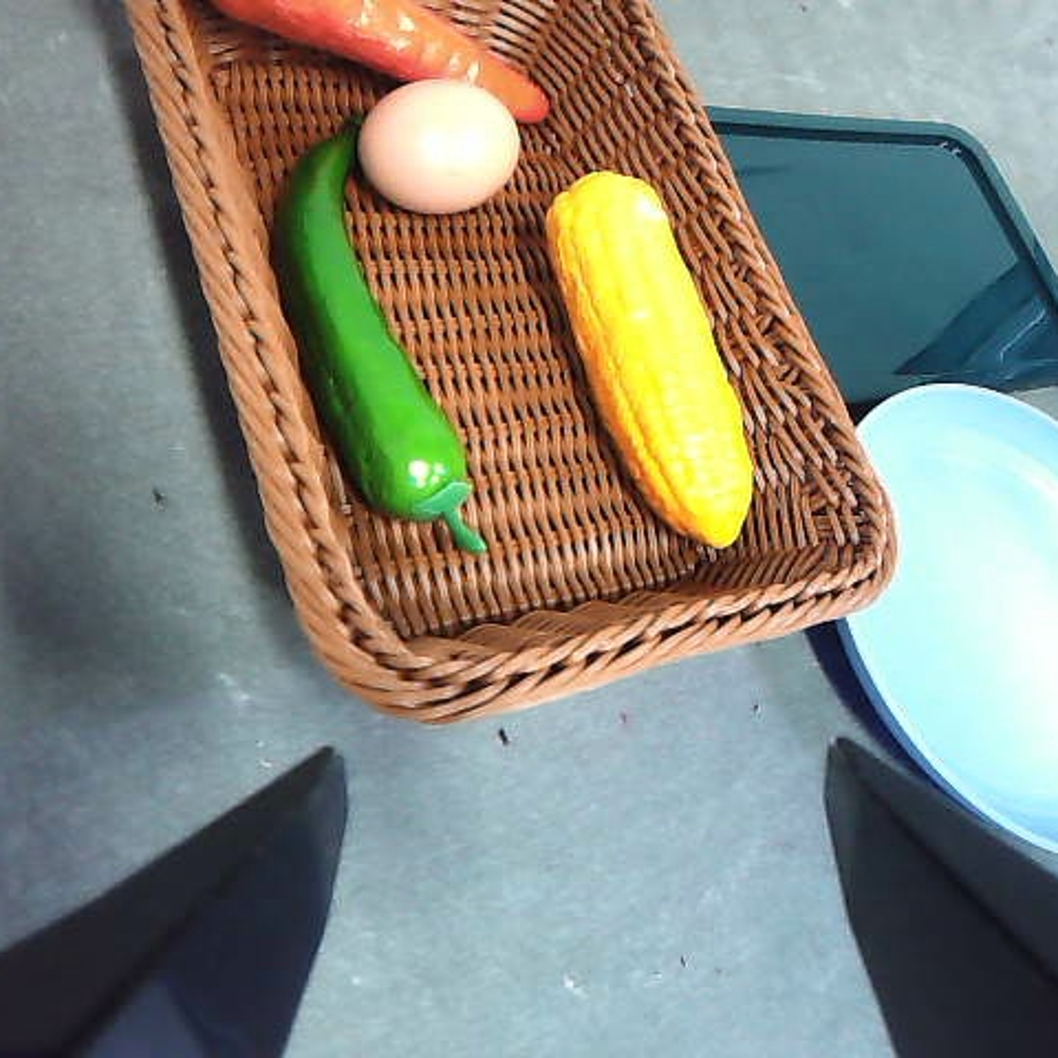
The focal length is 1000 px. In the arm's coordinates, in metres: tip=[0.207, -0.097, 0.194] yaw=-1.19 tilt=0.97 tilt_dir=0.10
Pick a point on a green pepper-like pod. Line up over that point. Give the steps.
Green pepper-like pod: at (364, 353)
Spot straight below the gripper: (337, 981)
Error right in the image ~ -0.024 m (measured in the arm's xy plane; from this camera angle, the point appears right of the landing spot)
Error up in the image ~ 0.165 m
Image right, in the arm's axes = (cos(yaw), sin(yaw)) = (cos(-1.19), sin(-1.19)) = (0.372, -0.928)
Image up, in the arm's axes = (-sin(yaw), cos(yaw)) = (0.928, 0.372)
Move = error right * image right + error up * image up = -0.024 * (0.372, -0.928) + 0.165 * (0.928, 0.372) = (0.144, 0.084) m
Target = tip + move = (0.207, -0.097) + (0.144, 0.084) = (0.351, -0.013) m
Length of the move = sqrt(0.144**2 + 0.084**2) = 0.167 m
Lined up to begin with (within 0.02 m)? 0.167 >= 0.02, so no
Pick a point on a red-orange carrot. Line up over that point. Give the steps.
Red-orange carrot: at (389, 34)
Spot straight below the gripper: (337, 981)
Error right in the image ~ -0.034 m (measured in the arm's xy plane; from this camera angle, the point appears right of the landing spot)
Error up in the image ~ 0.294 m
Image right, in the arm's axes = (cos(yaw), sin(yaw)) = (cos(-1.19), sin(-1.19)) = (0.372, -0.928)
Image up, in the arm's axes = (-sin(yaw), cos(yaw)) = (0.928, 0.372)
Move = error right * image right + error up * image up = -0.034 * (0.372, -0.928) + 0.294 * (0.928, 0.372) = (0.260, 0.141) m
Target = tip + move = (0.207, -0.097) + (0.260, 0.141) = (0.467, 0.044) m
Length of the move = sqrt(0.260**2 + 0.141**2) = 0.296 m
Lined up to begin with (within 0.02 m)? 0.296 >= 0.02, so no
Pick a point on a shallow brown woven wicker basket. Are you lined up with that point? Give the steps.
Shallow brown woven wicker basket: at (598, 640)
Spot straight below the gripper: (337, 981)
Error right in the image ~ 0.043 m
Error up in the image ~ 0.073 m
Image right, in the arm's axes = (cos(yaw), sin(yaw)) = (cos(-1.19), sin(-1.19)) = (0.372, -0.928)
Image up, in the arm's axes = (-sin(yaw), cos(yaw)) = (0.928, 0.372)
Move = error right * image right + error up * image up = 0.043 * (0.372, -0.928) + 0.073 * (0.928, 0.372) = (0.084, -0.013) m
Target = tip + move = (0.207, -0.097) + (0.084, -0.013) = (0.291, -0.110) m
Length of the move = sqrt(0.084**2 + (-0.013)**2) = 0.085 m
Lined up (within 0.02 m)? 0.085 >= 0.02, so no
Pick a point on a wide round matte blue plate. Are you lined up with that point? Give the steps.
Wide round matte blue plate: at (1037, 618)
Spot straight below the gripper: (337, 981)
Error right in the image ~ 0.279 m
Error up in the image ~ 0.160 m
Image right, in the arm's axes = (cos(yaw), sin(yaw)) = (cos(-1.19), sin(-1.19)) = (0.372, -0.928)
Image up, in the arm's axes = (-sin(yaw), cos(yaw)) = (0.928, 0.372)
Move = error right * image right + error up * image up = 0.279 * (0.372, -0.928) + 0.160 * (0.928, 0.372) = (0.252, -0.199) m
Target = tip + move = (0.207, -0.097) + (0.252, -0.199) = (0.459, -0.296) m
Length of the move = sqrt(0.252**2 + (-0.199)**2) = 0.321 m
Lined up (within 0.02 m)? 0.321 >= 0.02, so no
